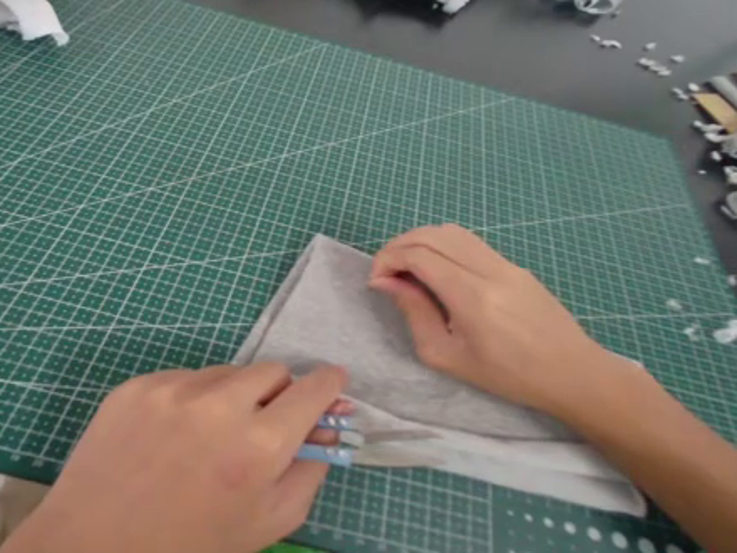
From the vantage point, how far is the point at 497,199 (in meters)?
0.407

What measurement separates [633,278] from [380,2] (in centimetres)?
43.0

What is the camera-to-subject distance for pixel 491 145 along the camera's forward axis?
436 millimetres

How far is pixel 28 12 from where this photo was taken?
0.912 feet

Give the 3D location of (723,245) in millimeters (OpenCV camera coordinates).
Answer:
(289, -43, 520)

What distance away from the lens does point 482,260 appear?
281mm

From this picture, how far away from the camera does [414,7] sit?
0.535 m

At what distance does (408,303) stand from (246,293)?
0.285 feet

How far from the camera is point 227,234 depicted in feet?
0.968

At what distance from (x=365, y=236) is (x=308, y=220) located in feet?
0.127

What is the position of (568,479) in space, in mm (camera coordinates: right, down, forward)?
(86, 119, 298)

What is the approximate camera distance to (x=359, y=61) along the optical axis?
1.400ft

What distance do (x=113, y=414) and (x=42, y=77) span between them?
290mm

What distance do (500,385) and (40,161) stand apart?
29.3 cm

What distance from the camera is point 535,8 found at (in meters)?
0.638

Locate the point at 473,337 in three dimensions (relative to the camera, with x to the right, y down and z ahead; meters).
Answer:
(0.045, 0.035, 0.270)

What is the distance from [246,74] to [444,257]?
0.248 meters

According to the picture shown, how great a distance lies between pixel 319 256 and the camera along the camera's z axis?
298mm
